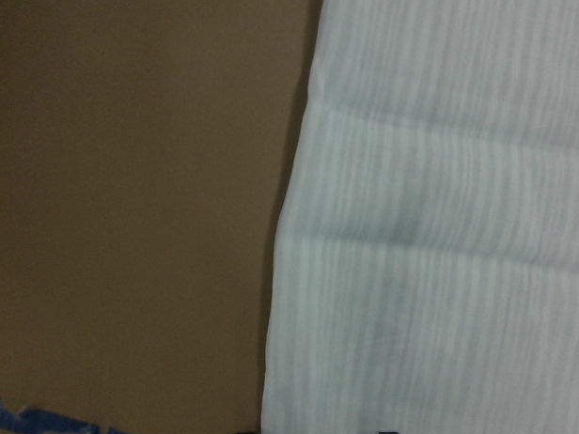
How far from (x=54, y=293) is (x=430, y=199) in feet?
0.42

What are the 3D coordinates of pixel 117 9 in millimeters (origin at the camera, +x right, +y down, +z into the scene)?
(-57, -68, 144)

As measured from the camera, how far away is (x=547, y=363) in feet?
0.50

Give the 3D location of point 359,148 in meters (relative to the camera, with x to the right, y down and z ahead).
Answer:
(0.024, -0.023, 0.147)

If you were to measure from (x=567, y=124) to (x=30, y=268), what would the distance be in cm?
18.9

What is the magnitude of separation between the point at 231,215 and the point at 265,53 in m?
0.06

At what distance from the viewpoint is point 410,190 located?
14.9cm

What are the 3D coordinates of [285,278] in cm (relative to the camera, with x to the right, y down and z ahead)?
(-0.1, 2.1, 14.6)

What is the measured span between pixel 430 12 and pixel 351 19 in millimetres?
29

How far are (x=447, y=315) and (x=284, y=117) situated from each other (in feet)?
0.29

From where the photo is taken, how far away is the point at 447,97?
0.15 metres

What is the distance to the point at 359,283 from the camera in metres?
0.15

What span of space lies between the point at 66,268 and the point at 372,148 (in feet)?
0.36

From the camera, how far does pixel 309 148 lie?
0.14 m

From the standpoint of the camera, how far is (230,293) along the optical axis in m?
0.15

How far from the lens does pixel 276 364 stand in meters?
0.15

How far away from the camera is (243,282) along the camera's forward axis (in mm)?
148

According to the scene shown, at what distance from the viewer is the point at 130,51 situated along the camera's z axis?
144 millimetres
